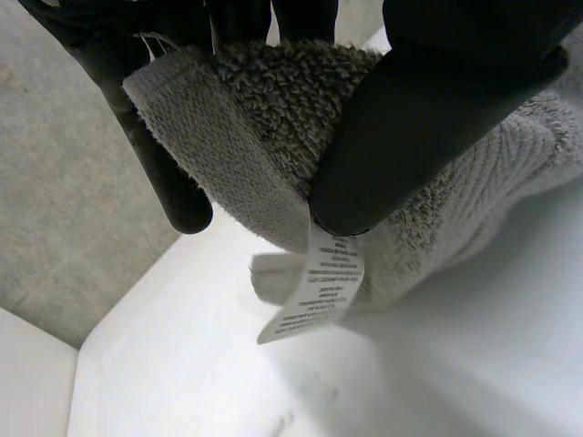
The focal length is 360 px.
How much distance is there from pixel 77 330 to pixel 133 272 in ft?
0.508

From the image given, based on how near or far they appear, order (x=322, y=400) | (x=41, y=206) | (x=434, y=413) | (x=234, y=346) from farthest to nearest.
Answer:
(x=41, y=206) > (x=234, y=346) > (x=322, y=400) > (x=434, y=413)

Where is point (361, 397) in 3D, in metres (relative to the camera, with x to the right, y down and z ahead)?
(0.051, 0.130, 0.262)

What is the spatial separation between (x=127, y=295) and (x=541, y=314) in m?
0.708

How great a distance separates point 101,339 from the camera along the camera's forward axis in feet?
2.154

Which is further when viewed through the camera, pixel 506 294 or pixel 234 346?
pixel 234 346

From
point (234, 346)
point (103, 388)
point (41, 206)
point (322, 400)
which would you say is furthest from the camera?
point (41, 206)

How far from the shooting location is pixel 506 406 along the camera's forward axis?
20.4 centimetres

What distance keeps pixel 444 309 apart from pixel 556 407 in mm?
92

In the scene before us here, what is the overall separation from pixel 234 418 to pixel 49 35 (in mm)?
682

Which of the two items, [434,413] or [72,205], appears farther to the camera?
[72,205]

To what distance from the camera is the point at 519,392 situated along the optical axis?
20.4 centimetres

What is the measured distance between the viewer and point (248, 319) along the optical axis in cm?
42.8

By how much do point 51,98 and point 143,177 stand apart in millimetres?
203

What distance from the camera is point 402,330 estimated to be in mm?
281

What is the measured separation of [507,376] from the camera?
0.702ft

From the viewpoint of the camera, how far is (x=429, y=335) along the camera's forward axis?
265 millimetres

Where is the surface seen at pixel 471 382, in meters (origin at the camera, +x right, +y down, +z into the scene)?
(0.113, 0.102, 0.224)

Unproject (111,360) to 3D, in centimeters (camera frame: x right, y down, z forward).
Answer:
(-29.0, 22.4, 57.0)

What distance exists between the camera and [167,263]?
2.334 ft

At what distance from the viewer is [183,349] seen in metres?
0.468

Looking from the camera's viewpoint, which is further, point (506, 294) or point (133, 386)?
point (133, 386)

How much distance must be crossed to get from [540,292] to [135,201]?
68.9cm
